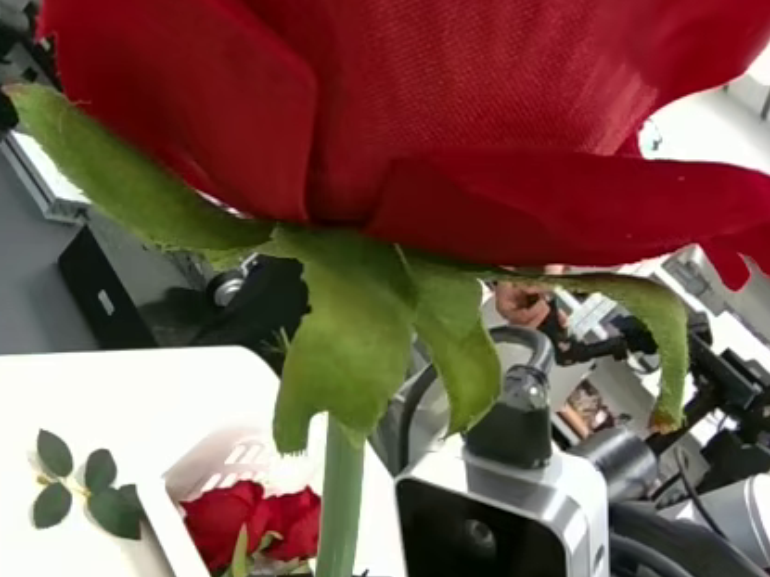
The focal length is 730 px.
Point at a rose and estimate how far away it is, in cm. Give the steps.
Pixel: (216, 524)
Endpoints: (193, 539), (270, 508)
Span in the image = sqrt((270 - 193)**2 + (539 - 508)**2) = 83 px
Physical span ~ 7.1 cm
Distance from the camera = focal length * physical span / span in the image = 730 * 7.1 / 83 = 62.4 cm
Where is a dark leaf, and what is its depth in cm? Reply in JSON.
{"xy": [54, 503], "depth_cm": 58.5}
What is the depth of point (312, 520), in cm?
66.5
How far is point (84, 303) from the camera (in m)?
2.284
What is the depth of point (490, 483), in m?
0.154
